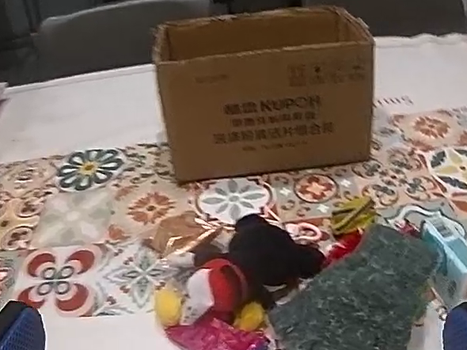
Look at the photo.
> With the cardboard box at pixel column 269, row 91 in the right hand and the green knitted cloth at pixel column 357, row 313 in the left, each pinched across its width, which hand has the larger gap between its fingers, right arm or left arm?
right arm
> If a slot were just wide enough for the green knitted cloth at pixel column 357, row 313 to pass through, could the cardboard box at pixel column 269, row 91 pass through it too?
no
